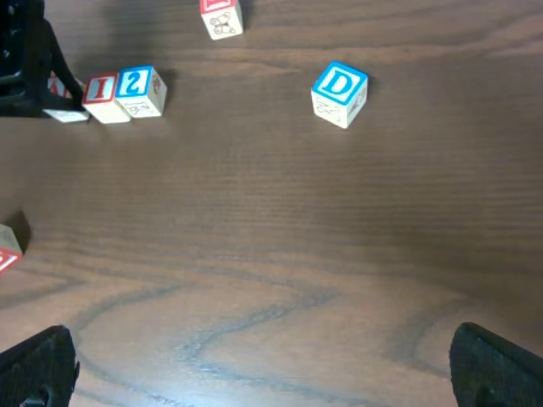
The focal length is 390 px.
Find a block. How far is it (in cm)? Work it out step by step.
Pixel: (339, 90)
Opposite edges: (327, 120), (351, 68)
Apparent size = √((351 - 327)² + (120 - 68)²) = 57 px
Real size ≈ 4.0 cm
Distance = focal length × real size / apparent size = 390 × 4.0 / 57 = 27.4 cm
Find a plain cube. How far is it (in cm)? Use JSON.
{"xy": [99, 103], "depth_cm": 31.4}
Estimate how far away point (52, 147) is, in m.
0.350
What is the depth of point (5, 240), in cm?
30.8
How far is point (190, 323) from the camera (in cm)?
27.2
